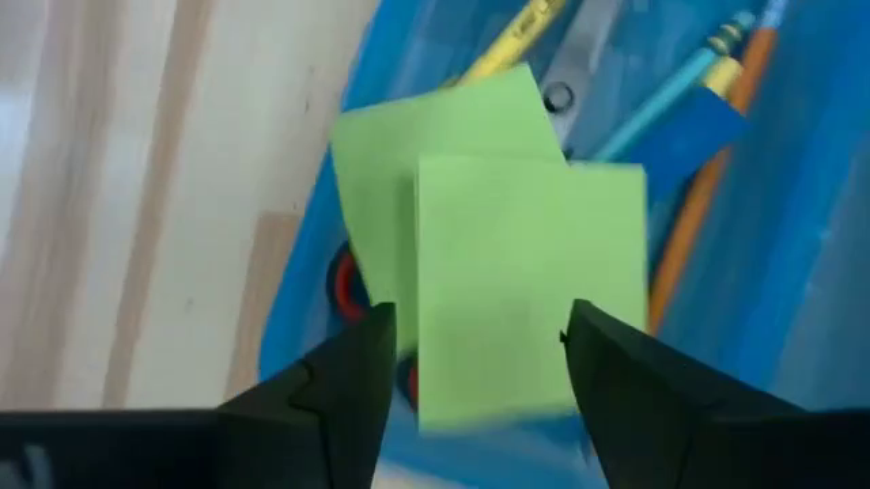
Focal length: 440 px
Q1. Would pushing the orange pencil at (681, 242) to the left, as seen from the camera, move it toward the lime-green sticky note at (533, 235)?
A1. Yes

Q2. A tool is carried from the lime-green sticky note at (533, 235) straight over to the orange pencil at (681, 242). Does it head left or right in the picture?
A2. Right

